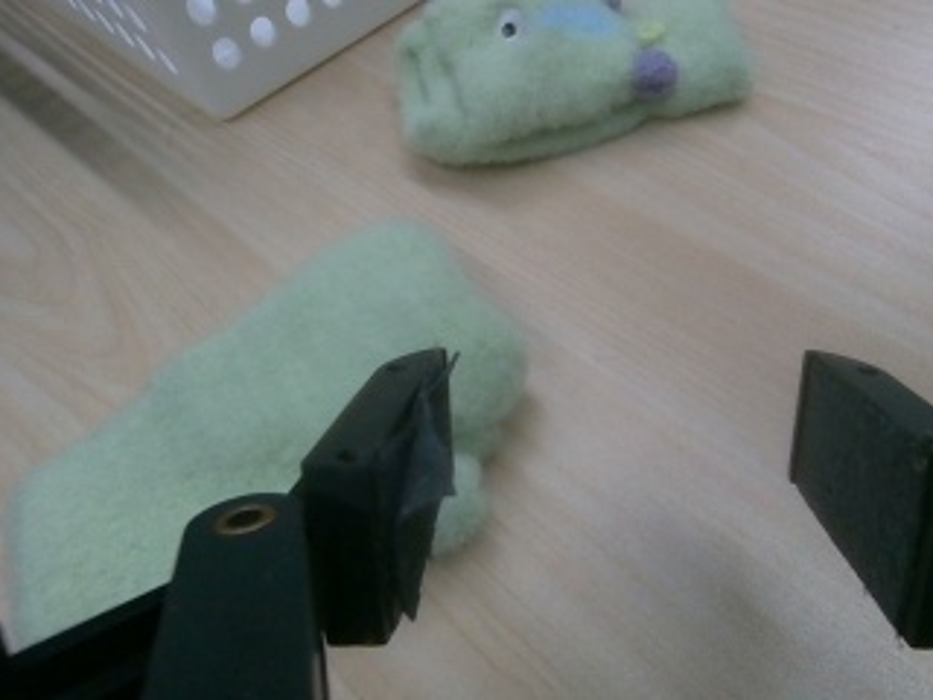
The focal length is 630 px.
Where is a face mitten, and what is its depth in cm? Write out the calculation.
Position in the image: (532, 77)
Edge pixels: (400, 83), (750, 83)
Apparent span = 750 − 400 = 350 px
Physical span ≈ 11.3 cm
Distance = focal length × physical span ÷ apparent span = 630 × 11.3 ÷ 350 = 20.3 cm
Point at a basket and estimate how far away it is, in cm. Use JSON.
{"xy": [223, 51], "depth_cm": 20.9}
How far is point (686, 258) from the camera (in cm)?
17.7
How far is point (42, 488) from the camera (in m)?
0.136
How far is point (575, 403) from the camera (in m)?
0.156
